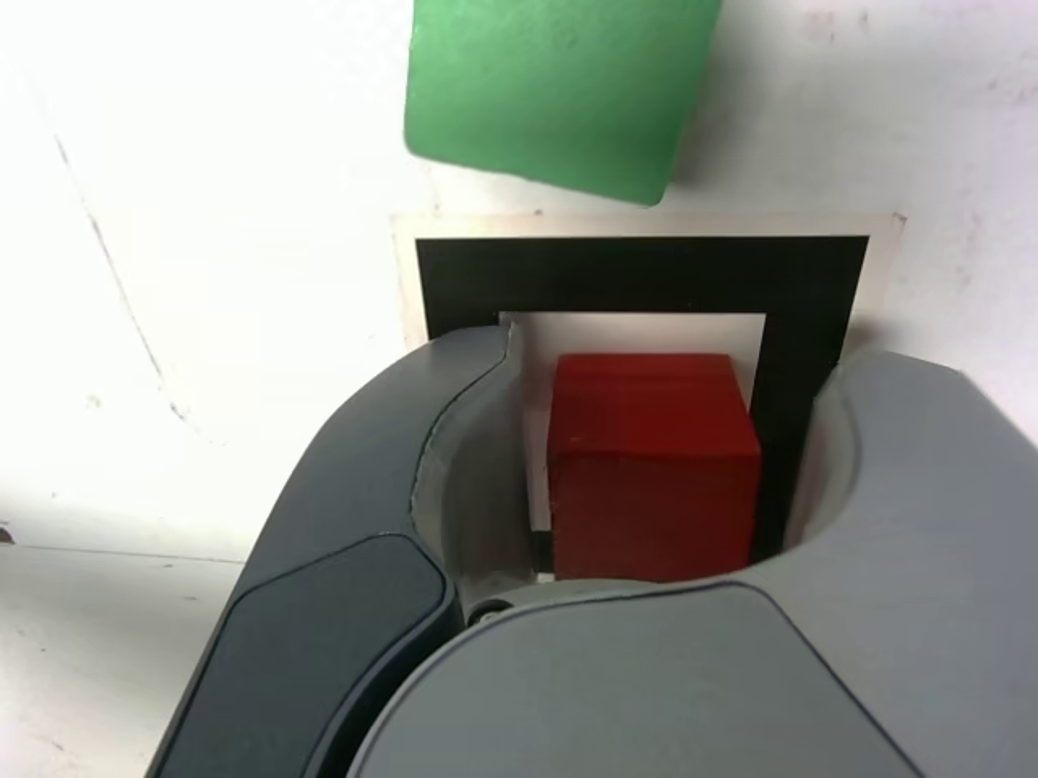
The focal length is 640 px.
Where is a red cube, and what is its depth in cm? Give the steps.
Pixel: (656, 470)
Endpoints: (549, 467), (759, 467)
Size in the image = 759 - 549 = 210 px
Actual size ≈ 4.0 cm
Depth = focal length · actual size / size in the image = 640 · 4.0 / 210 = 12.2 cm
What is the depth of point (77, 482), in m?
0.20
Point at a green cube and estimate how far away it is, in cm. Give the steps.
Pixel: (560, 89)
Endpoints: (408, 81), (693, 103)
Size in the image = √((693 - 408)² + (103 - 81)²) = 286 px
Actual size ≈ 4.0 cm
Depth = focal length · actual size / size in the image = 640 · 4.0 / 286 = 9.0 cm
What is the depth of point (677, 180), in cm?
13.0
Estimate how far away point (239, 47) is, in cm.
12.7
